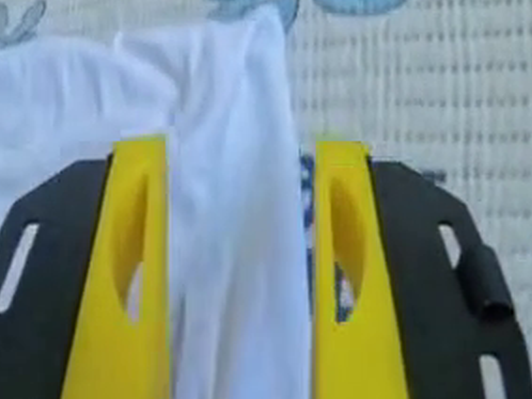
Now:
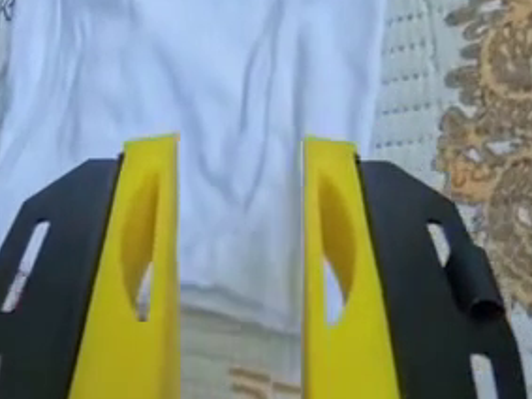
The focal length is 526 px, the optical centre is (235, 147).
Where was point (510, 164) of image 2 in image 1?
out of view
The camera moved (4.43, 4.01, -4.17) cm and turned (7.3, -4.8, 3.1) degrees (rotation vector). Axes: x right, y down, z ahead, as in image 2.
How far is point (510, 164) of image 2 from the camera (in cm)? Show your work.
In image 1: out of view, so can't triangulate
Depth ≈ 17.2 cm
